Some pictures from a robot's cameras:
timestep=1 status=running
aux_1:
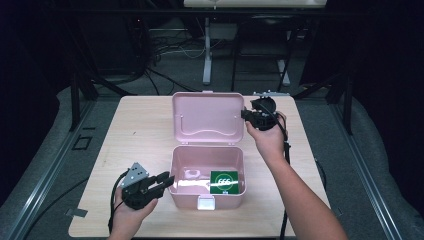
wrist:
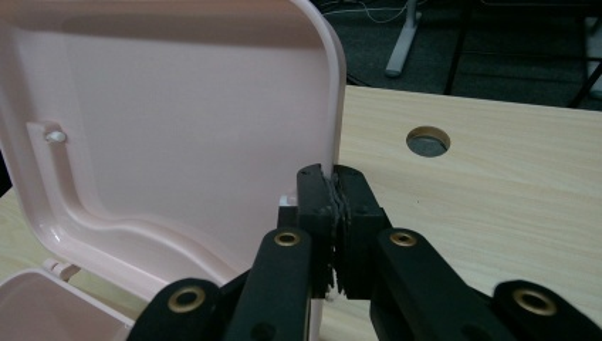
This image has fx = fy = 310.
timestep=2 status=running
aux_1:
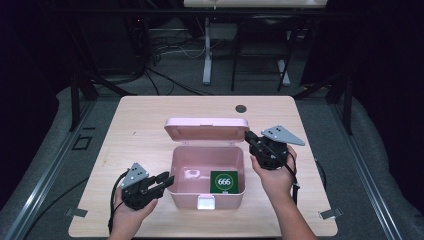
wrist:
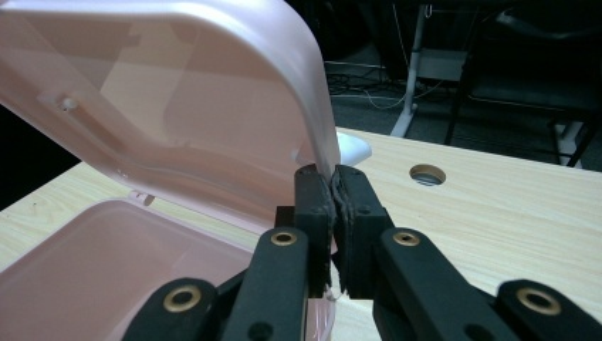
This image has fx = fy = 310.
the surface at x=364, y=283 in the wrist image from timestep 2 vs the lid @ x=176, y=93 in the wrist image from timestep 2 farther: lid @ x=176, y=93 in the wrist image from timestep 2
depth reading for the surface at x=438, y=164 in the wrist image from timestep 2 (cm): 45.8
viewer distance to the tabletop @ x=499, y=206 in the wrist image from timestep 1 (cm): 30.3
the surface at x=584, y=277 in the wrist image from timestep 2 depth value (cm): 30.5
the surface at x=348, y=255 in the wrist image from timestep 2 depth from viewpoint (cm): 7.8
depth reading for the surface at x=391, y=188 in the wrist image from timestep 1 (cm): 33.8
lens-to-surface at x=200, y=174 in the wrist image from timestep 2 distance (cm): 21.8
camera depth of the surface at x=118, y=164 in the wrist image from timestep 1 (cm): 21.1
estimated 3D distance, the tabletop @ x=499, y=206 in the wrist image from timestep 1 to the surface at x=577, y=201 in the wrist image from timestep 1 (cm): 6.9
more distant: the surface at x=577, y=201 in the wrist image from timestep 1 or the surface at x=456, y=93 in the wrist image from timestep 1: surface at x=456, y=93 in the wrist image from timestep 1
